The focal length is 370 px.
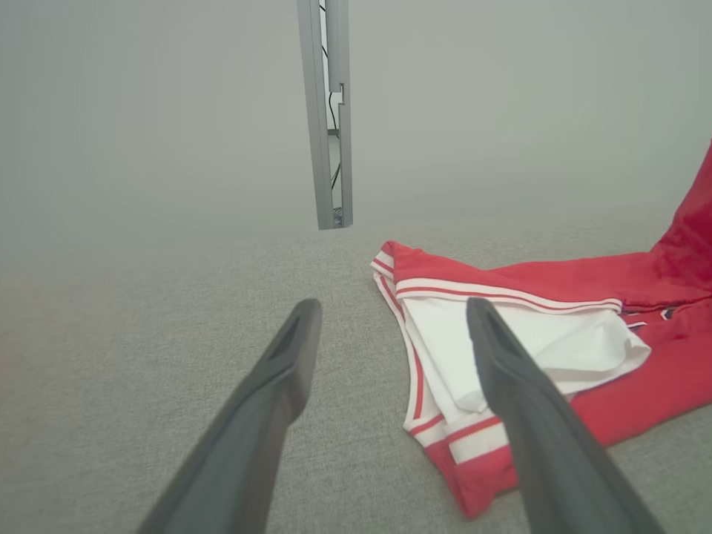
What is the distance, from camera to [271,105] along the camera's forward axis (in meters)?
0.627

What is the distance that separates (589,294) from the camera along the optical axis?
273mm

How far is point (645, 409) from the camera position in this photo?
0.193 m

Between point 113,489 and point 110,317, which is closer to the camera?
point 113,489

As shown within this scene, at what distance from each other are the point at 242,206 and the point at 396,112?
0.335 metres

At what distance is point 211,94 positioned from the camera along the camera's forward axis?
0.603m

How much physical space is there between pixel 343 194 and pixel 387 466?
0.614 meters

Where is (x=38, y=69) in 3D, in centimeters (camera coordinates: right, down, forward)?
(-45.4, -28.3, 54.8)

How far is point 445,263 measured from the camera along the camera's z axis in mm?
279

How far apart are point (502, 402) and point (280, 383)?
4.6 centimetres

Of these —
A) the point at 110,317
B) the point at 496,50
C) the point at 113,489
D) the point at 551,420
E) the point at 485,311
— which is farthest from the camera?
the point at 496,50

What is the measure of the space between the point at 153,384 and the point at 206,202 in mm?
512

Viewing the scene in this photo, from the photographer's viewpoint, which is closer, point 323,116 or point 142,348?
point 142,348

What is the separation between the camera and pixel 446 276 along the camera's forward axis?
270 mm

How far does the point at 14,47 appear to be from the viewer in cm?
52.7

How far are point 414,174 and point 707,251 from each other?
53.1 centimetres

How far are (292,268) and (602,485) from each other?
324 mm

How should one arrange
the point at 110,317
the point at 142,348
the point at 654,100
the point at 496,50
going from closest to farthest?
the point at 142,348, the point at 110,317, the point at 496,50, the point at 654,100

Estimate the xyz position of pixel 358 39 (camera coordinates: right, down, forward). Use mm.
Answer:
(4, -379, 604)

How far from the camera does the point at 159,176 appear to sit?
65.6cm

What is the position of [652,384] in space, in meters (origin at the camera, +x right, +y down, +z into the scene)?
(0.180, 0.072, 0.203)

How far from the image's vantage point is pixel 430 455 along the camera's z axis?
184 millimetres
